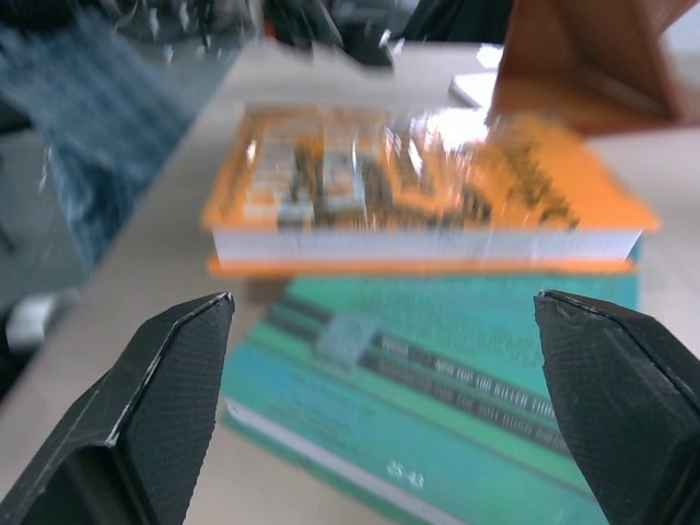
Distance of the teal book at (x=438, y=371) from the lens, in m? -> about 0.187 m
Depth estimate for the spot at (x=649, y=359), please. Use m. -> about 0.066 m
Which of these is closer to the viewer: the spot at (x=170, y=322) or the spot at (x=404, y=405)? -> the spot at (x=170, y=322)
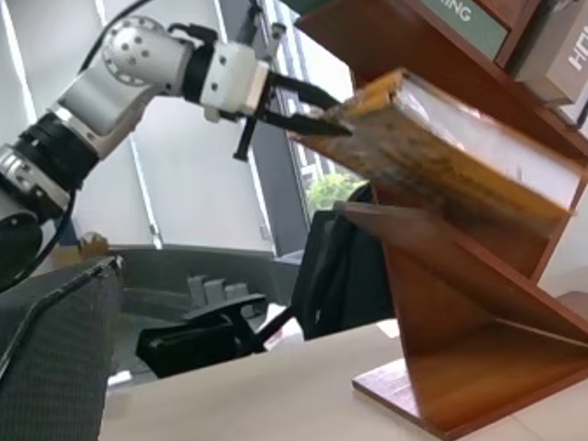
Distance of the spot at (x=417, y=217) from the lens, in m? -> about 0.508 m
Depth estimate for the spot at (x=529, y=373), please. Use m. -> about 0.539 m
